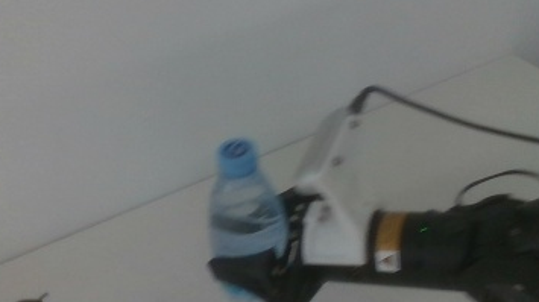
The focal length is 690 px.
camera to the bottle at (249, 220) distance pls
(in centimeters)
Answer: Roughly 50.9 cm.
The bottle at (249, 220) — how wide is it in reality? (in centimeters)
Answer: Close to 5.0 cm.
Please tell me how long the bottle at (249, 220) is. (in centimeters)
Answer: About 8.8 cm.
